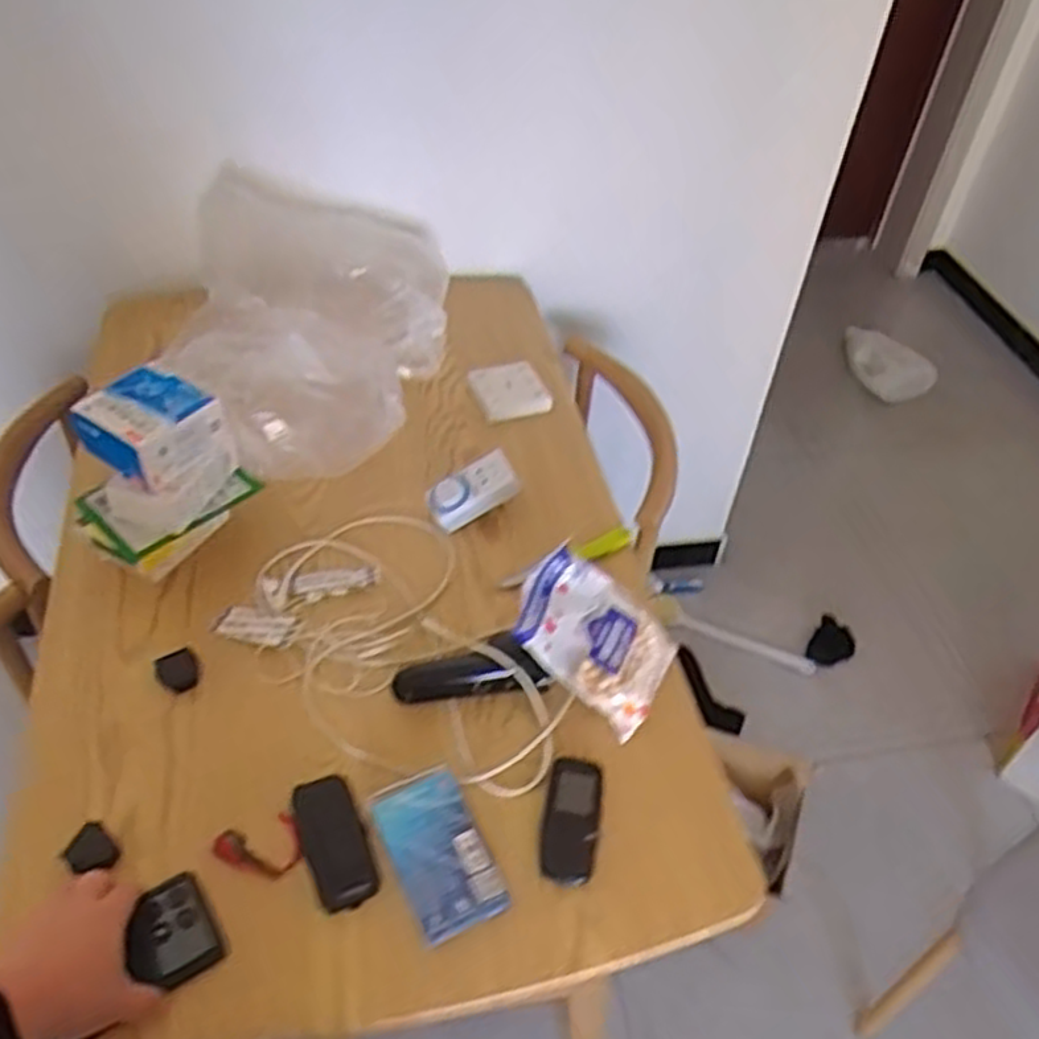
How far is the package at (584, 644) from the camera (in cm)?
83.1
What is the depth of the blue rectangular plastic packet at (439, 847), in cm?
72.5
